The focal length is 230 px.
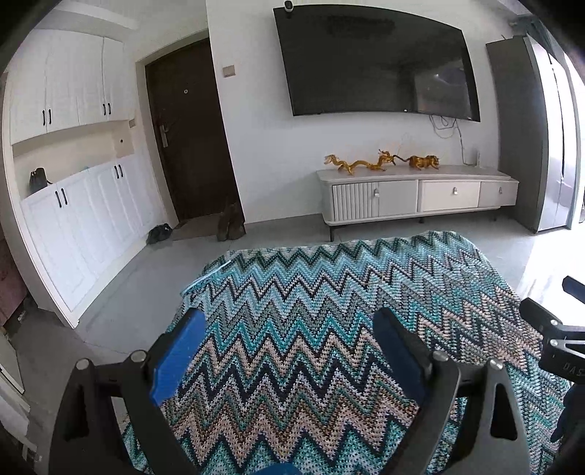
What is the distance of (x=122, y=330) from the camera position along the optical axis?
0.989 meters

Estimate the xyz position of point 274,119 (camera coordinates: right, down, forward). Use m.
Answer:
(-0.106, -0.867, 1.356)

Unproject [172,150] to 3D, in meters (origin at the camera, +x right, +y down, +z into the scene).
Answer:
(-1.275, -1.049, 2.051)

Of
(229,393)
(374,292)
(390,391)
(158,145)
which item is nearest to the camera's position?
(390,391)

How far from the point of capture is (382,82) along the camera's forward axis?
3.758 feet

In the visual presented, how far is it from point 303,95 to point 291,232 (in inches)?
38.39

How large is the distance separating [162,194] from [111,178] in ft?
2.354

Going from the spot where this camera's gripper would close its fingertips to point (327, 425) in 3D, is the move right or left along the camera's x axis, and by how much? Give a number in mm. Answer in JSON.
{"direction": "right", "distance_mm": 39}

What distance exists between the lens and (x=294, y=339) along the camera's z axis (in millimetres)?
283

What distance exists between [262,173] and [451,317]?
1.515m

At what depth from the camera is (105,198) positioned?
142.8 cm

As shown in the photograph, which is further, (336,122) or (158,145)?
(158,145)

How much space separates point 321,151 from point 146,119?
1.948 meters

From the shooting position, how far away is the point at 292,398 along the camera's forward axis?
20.7 cm

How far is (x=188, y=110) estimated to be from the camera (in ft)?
6.048

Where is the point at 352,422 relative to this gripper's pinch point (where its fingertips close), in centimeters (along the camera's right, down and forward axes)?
(6.4, 14.4, 3.9)

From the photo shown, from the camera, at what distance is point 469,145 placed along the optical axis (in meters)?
1.309

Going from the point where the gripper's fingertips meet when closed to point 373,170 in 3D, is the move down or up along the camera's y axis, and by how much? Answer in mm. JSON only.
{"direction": "up", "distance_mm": 540}

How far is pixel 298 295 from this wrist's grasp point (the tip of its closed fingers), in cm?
23.5

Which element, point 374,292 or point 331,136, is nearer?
point 374,292

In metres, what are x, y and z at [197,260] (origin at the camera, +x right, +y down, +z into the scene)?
(-0.685, 0.107, 1.574)

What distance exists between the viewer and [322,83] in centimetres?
117.3

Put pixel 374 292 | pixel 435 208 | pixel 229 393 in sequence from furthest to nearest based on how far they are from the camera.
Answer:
pixel 435 208 → pixel 374 292 → pixel 229 393

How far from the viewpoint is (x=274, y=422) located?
7.14 inches

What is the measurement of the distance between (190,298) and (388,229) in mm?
1421

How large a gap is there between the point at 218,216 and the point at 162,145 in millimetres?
1083

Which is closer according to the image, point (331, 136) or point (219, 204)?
point (331, 136)
